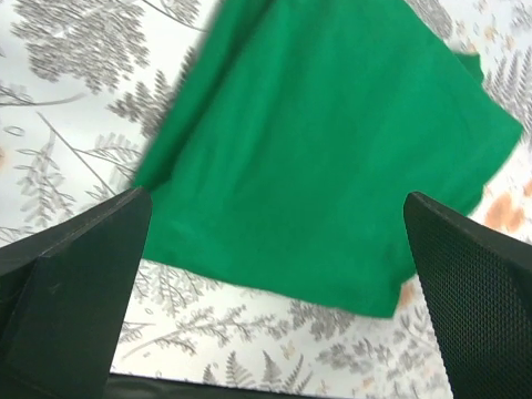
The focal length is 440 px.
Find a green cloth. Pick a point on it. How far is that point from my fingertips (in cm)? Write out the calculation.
Where the fingertips would meet: at (273, 201), depth ≈ 14.9 cm
Green cloth: at (324, 106), depth ≈ 27.2 cm
Forward = object depth - fingertip depth = 27.2 - 14.9 = 12.3 cm
Right of the fingertips ≈ 3.1 cm
Down from the fingertips ≈ -4.4 cm
Straight-line distance = sqrt(forward^2 + right^2 + down^2) = sqrt(12.3^2 + 3.1^2 + (-4.4)^2) = 13.4 cm
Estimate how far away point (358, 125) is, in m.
0.289
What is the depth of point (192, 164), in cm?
24.6
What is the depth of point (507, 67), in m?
0.383
